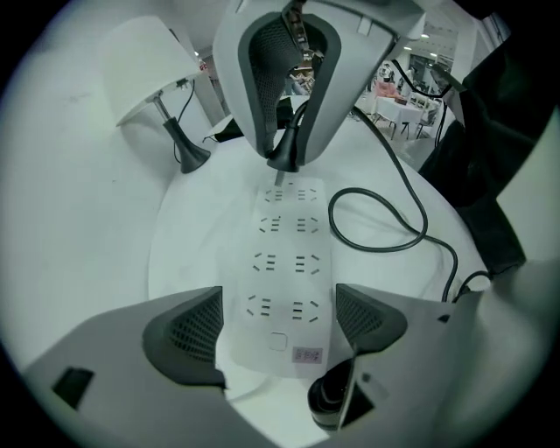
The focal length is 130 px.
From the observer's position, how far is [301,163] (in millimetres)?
88

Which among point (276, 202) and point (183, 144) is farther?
point (183, 144)

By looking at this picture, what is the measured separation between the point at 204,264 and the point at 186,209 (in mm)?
133

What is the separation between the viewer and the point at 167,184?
298mm

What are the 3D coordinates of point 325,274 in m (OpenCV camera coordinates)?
(0.043, 0.047, 0.117)

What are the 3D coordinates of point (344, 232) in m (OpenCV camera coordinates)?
(0.083, 0.010, 0.159)

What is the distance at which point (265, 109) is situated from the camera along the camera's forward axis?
7.0 centimetres

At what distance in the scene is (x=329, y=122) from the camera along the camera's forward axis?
0.209 ft

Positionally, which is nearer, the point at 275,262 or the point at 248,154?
the point at 275,262

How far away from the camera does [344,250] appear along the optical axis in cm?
14.8

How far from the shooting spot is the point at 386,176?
0.622ft

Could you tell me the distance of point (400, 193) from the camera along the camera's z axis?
17.0 cm

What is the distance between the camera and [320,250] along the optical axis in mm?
128

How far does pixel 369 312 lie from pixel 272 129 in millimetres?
128

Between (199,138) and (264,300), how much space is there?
1.959ft

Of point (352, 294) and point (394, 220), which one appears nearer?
point (352, 294)

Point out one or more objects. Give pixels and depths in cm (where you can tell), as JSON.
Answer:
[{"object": "black cable", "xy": [385, 245]}, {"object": "power strip", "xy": [284, 255], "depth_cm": 13.2}]

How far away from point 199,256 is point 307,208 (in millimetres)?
170
